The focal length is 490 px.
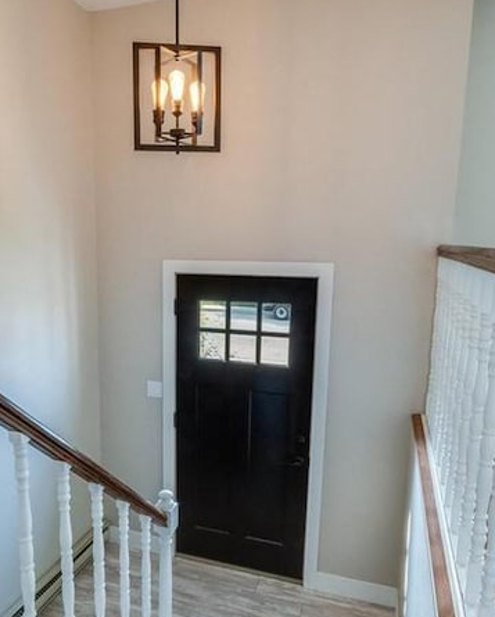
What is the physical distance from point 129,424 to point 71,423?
0.48 metres

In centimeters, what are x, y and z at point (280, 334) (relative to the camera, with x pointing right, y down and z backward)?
(19, 17, -318)

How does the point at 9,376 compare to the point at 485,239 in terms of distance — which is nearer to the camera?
the point at 9,376

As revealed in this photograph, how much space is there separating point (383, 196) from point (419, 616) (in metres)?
2.08

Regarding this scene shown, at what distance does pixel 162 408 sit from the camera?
3.46 meters

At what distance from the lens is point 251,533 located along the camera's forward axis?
11.2ft

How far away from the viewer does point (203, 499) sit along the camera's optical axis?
11.4 feet

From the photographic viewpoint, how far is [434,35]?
2.80m

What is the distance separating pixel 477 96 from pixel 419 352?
59.8 inches

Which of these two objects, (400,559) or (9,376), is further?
(400,559)

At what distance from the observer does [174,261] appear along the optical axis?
327 centimetres

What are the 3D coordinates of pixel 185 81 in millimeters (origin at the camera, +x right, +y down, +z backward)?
(-282, -984, -2097)

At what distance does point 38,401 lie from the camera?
2.83 meters

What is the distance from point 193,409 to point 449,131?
2.30 meters

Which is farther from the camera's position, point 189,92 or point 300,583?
point 300,583

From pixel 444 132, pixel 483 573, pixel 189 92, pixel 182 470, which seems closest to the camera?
pixel 483 573

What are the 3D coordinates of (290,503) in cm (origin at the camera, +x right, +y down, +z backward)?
(26, 129, -331)

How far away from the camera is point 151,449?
3538 millimetres

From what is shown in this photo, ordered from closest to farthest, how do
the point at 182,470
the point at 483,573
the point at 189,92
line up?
the point at 483,573
the point at 189,92
the point at 182,470

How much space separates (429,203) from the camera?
9.61 ft

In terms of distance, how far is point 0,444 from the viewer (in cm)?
244

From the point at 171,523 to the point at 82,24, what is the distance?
119 inches

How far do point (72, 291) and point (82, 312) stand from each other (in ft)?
0.63
